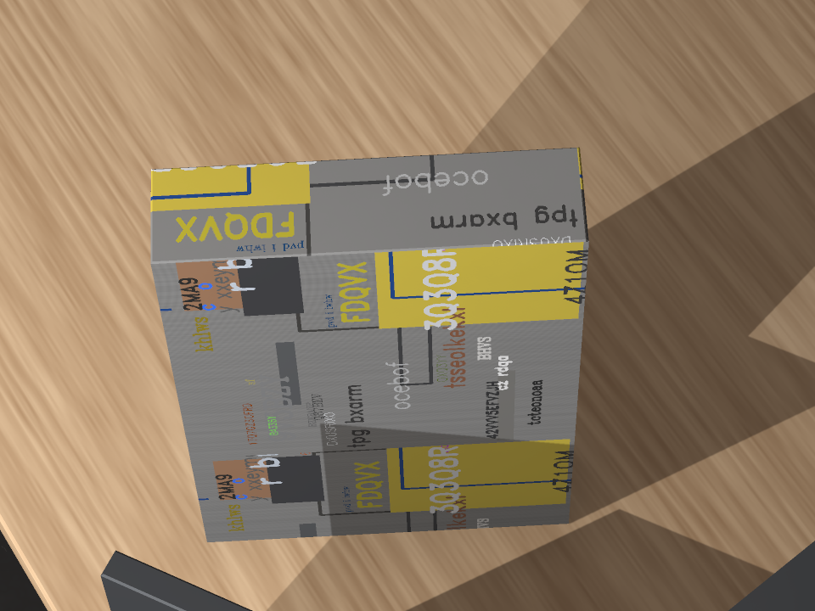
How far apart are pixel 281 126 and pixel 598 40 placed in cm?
20.0

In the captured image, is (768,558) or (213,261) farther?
(768,558)

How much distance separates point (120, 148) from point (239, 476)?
282mm

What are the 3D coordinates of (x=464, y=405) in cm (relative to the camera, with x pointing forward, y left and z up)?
(131.3, -2.8, -5.0)

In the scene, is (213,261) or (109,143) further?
(109,143)

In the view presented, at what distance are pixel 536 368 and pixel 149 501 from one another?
274mm

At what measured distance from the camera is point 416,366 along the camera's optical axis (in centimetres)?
127.6

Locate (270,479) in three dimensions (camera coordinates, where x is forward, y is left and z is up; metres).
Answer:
(1.373, 0.071, -0.090)

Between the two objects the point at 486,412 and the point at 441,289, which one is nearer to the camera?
the point at 441,289

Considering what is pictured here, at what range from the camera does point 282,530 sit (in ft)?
4.681

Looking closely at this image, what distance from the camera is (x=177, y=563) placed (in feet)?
4.692

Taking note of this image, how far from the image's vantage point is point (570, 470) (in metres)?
1.381

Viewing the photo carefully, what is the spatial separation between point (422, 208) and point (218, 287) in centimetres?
10.0

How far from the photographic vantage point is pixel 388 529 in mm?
1431

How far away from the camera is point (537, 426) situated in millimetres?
1336

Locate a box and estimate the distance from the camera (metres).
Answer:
[375, 339], 1.252 metres

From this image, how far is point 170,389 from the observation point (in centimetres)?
148.4

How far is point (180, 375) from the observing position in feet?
4.177
